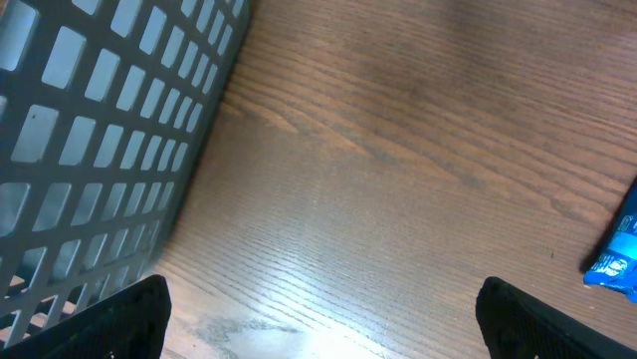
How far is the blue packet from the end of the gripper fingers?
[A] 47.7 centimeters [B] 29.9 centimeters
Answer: [B] 29.9 centimeters
